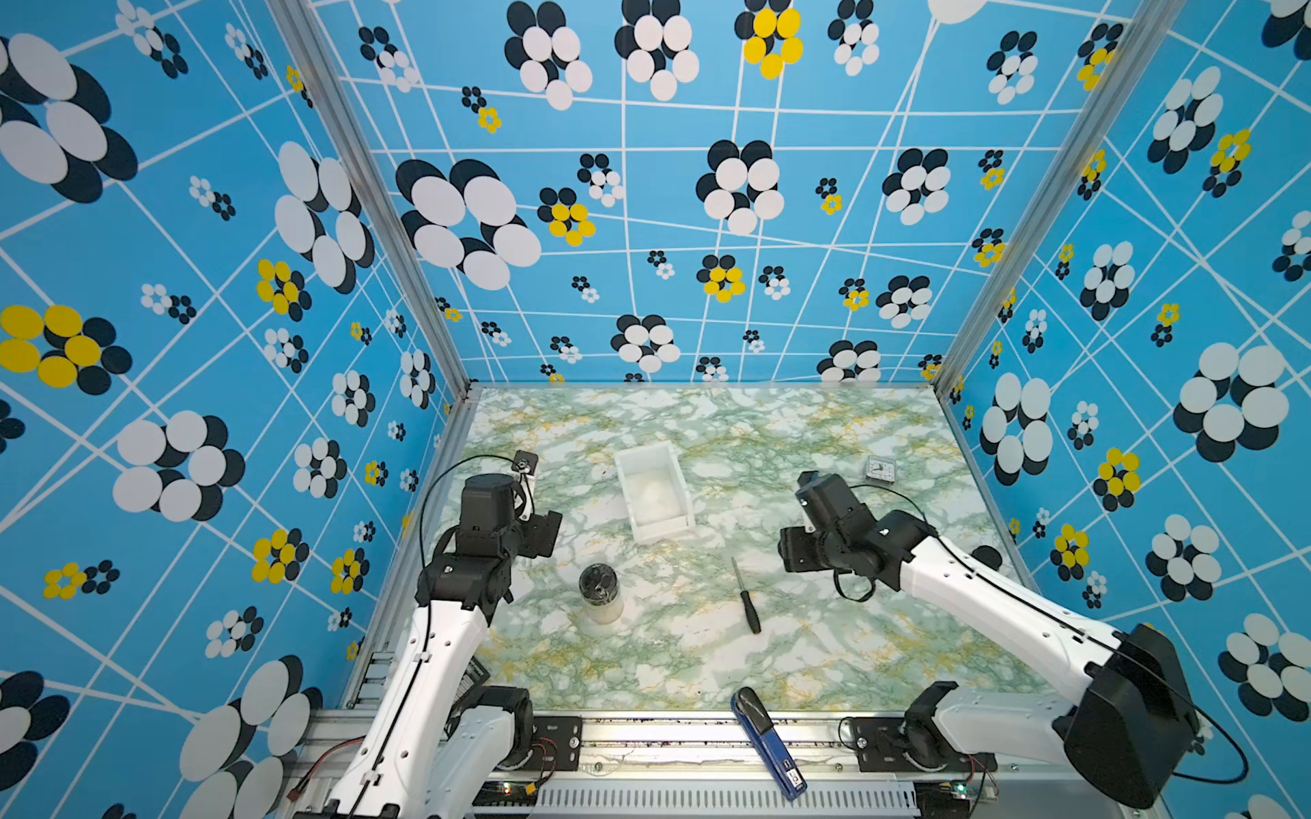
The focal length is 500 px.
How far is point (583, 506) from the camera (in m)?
1.018
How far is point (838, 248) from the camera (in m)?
0.992
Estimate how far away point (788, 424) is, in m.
1.154
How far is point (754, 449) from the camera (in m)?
1.106
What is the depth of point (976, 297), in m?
1.068
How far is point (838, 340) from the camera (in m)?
1.176
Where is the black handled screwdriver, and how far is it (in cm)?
(743, 592), 89.4 cm
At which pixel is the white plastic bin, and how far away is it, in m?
(657, 497), 1.028 m
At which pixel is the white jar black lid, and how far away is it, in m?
(599, 585), 0.798 m
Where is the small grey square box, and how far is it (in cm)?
(883, 469), 104.2 cm
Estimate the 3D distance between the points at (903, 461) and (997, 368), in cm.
27.8
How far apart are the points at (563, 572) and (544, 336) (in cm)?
54.2
